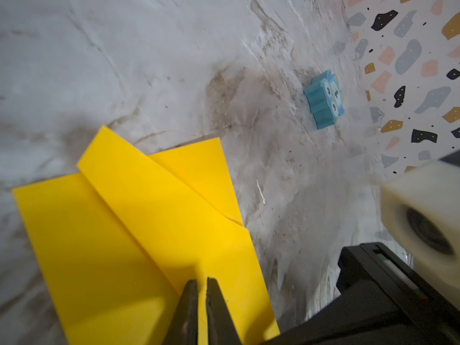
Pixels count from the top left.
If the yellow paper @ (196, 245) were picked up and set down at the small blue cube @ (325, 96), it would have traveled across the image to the right.
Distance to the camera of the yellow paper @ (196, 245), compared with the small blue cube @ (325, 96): closer.
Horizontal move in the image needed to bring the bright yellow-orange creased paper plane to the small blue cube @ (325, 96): right.
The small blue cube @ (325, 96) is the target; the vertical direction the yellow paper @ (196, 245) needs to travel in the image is up.
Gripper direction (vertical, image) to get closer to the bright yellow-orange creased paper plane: up.
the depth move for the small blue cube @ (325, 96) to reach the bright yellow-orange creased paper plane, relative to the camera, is closer
